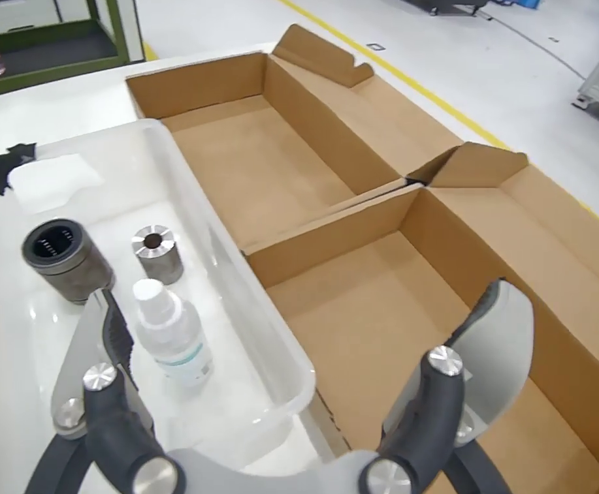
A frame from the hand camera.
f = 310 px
What's the distance from my viewpoint to the silver metal cylinder seen at <156, 252>?
=> 10.9 inches
What's the distance from my viewpoint to the point at <564, 323>?
=> 10.2 inches
What's the distance from my viewpoint to the point at <178, 378>?
=> 9.1 inches
